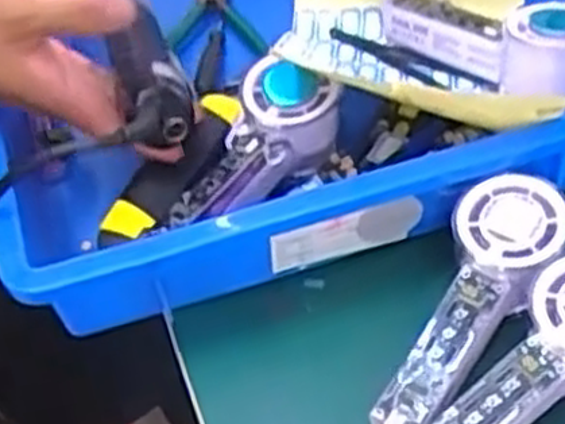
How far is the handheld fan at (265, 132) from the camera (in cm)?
55.4
